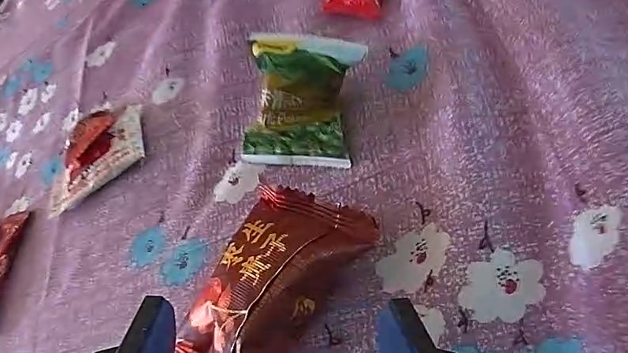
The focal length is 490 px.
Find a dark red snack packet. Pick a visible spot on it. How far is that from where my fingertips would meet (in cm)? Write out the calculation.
Where the fingertips would meet: pixel (275, 317), depth ~ 12.9 cm
Dark red snack packet: pixel (271, 299), depth ~ 14.1 cm
Ahead = object depth - fingertip depth = 14.1 - 12.9 = 1.2 cm
Right of the fingertips ~ -0.1 cm
Down from the fingertips ~ -0.2 cm
Distance = sqrt(ahead**2 + right**2 + down**2) = sqrt(1.2**2 + (-0.1)**2 + (-0.2)**2) = 1.2 cm
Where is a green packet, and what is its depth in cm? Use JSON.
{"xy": [302, 113], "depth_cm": 19.5}
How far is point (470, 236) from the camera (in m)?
0.146
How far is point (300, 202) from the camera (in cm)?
15.9
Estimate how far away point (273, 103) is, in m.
0.188
